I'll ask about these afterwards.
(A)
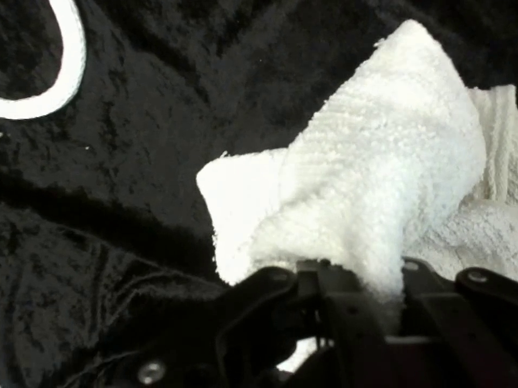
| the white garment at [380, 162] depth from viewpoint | 14 cm |
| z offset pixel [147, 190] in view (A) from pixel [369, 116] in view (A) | 14 cm |
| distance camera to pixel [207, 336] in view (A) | 9 cm |
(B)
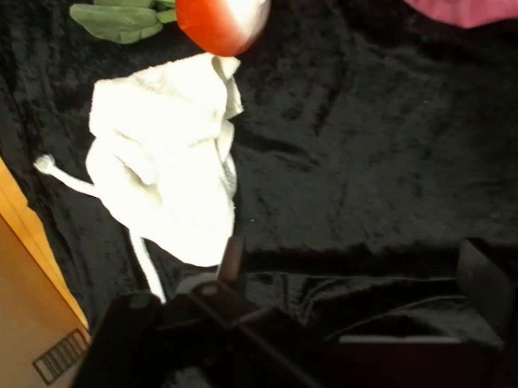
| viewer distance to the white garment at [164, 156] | 40 cm |
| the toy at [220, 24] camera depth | 32 cm |
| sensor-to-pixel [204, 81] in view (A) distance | 26 cm |
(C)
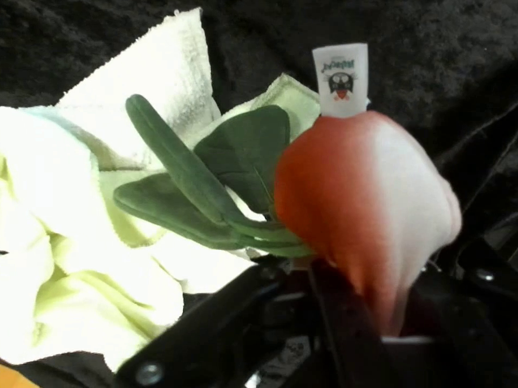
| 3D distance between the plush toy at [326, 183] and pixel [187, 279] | 22 cm |
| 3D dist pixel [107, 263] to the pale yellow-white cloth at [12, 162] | 9 cm |
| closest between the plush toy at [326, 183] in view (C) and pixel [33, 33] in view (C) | the plush toy at [326, 183] in view (C) |
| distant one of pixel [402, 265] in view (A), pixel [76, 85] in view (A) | pixel [76, 85] in view (A) |
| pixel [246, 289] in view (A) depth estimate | 11 cm |
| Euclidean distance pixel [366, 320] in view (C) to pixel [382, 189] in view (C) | 4 cm |
